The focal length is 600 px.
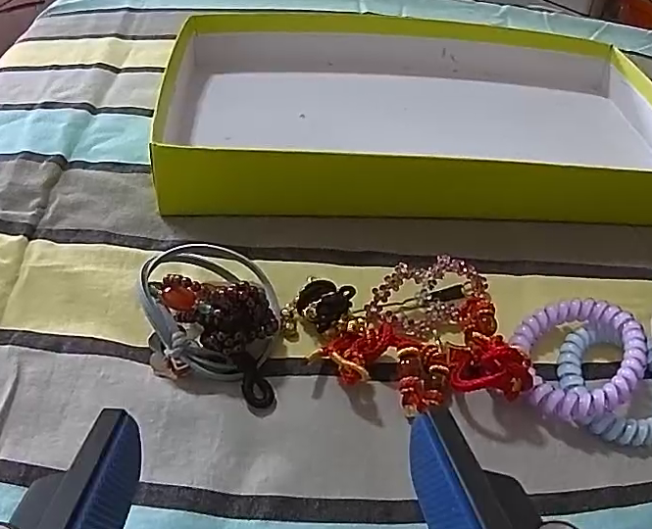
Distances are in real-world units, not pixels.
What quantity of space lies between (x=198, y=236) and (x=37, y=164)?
93 millimetres

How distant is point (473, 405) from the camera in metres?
0.193

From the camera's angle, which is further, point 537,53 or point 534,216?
point 537,53

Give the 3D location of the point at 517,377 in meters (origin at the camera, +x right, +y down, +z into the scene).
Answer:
(0.061, 0.036, 0.182)

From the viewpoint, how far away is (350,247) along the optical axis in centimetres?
24.1

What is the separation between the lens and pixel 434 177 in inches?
9.41

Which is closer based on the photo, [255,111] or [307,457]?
[307,457]

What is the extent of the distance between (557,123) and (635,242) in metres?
0.100

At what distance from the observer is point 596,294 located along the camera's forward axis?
23.5cm

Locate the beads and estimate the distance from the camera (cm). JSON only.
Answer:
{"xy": [224, 310], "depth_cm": 18.7}

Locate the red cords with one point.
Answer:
[425, 349]

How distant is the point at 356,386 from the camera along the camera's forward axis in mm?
195

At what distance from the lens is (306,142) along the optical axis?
28.9cm

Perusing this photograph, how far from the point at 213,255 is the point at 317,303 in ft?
0.170

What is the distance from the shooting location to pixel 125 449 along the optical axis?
10.7cm

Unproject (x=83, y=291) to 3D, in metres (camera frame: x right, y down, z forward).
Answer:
(-0.089, 0.010, 0.210)

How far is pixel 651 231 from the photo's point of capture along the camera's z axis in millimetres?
269

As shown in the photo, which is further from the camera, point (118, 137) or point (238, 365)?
point (118, 137)

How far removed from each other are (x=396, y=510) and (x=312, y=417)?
4.0cm

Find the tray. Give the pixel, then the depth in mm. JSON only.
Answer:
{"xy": [434, 187], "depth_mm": 243}
